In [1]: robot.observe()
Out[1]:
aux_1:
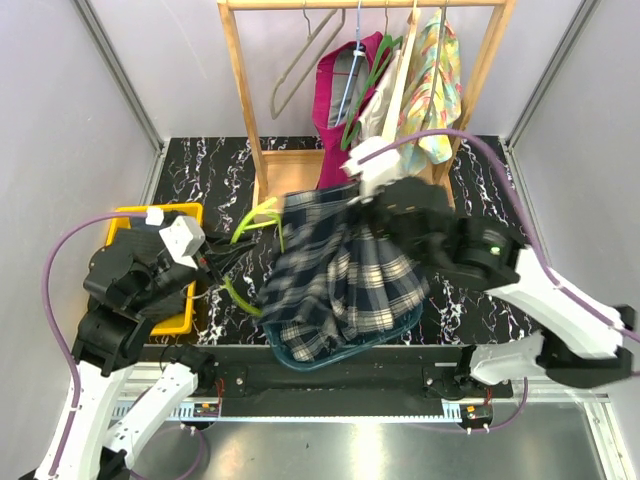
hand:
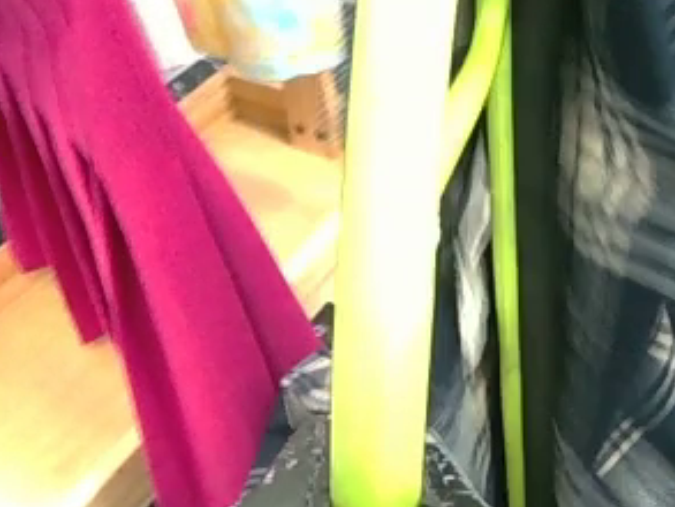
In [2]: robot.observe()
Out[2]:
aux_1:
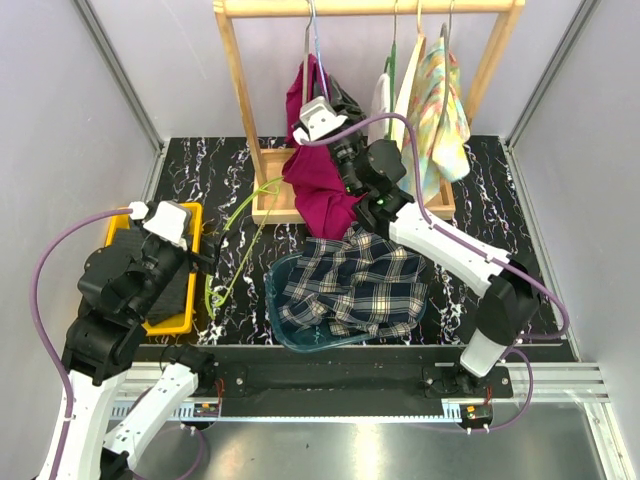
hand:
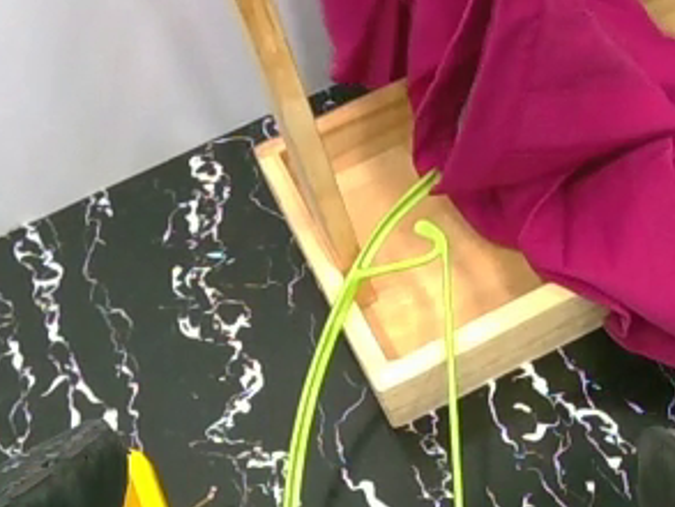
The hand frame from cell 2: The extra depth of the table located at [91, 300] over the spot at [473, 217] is 12 cm.
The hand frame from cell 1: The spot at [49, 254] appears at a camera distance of 61 cm.
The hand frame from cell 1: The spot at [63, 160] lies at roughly 42 cm from the camera.
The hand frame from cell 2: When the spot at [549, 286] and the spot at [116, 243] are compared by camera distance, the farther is the spot at [116, 243].
